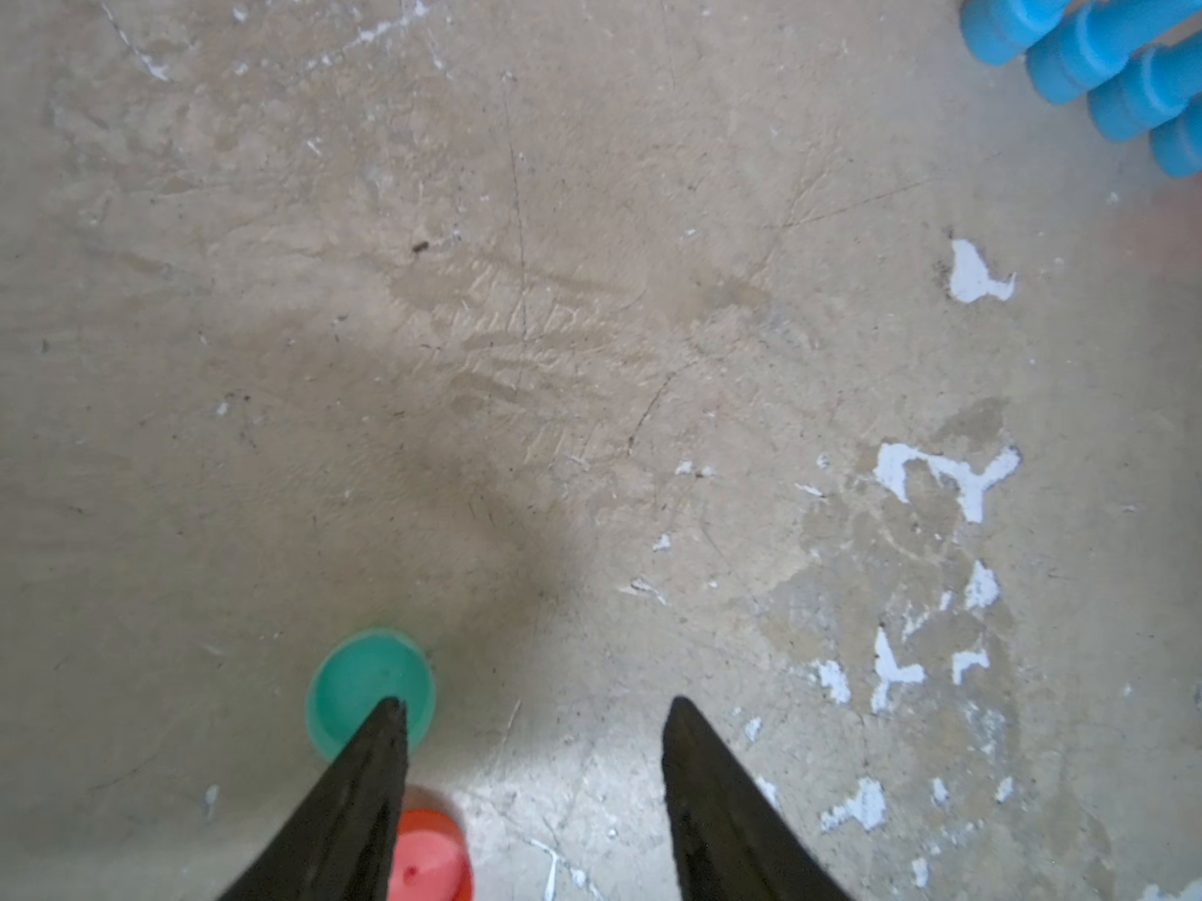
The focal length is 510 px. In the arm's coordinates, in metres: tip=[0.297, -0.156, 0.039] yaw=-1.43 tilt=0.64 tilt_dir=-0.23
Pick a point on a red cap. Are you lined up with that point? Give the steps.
Red cap: pixel (428, 861)
Where the gripper would land if lowered straight down: (510, 680)
Offset right in the picture ≈ -0.019 m
Offset up in the picture ≈ -0.034 m
Picture right, in the arm's axes = (cos(yaw), sin(yaw)) = (cos(-1.43), sin(-1.43)) = (0.140, -0.990)
Picture up, in the arm's axes = (-sin(yaw), cos(yaw)) = (0.990, 0.140)
Move = offset right * picture right + offset up * picture up = -0.019 * (0.140, -0.990) + (-0.034) * (0.990, 0.140) = (-0.036, 0.014) m
Target = tip + move = (0.297, -0.156) + (-0.036, 0.014) = (0.261, -0.142) m
Length of the move = sqrt((-0.036)^2 + 0.014^2) = 0.039 m
Lined up (within 0.02 m)? 0.039 >= 0.02, so no
